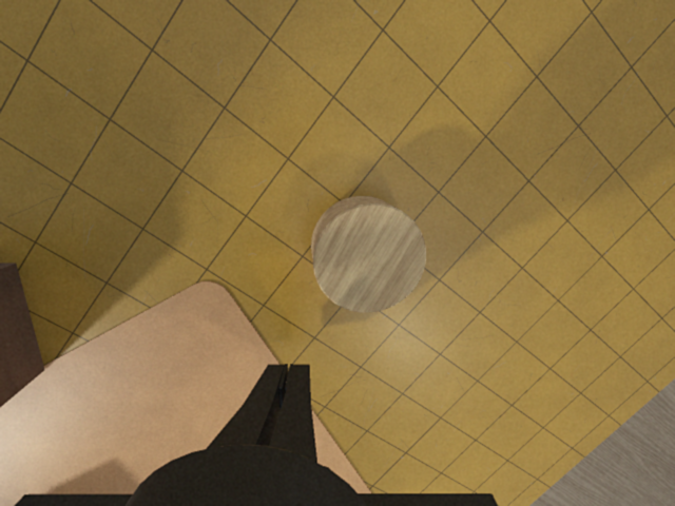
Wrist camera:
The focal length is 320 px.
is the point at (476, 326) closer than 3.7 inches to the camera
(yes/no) No.
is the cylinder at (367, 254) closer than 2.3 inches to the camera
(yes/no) No.
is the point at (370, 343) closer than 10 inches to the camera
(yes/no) Yes.
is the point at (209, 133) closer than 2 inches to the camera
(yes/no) No.
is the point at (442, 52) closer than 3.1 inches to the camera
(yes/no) No.
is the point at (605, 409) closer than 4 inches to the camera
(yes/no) No.
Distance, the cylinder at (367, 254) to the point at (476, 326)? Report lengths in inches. Around 3.2 inches.
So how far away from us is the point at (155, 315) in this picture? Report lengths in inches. Around 5.5 inches.
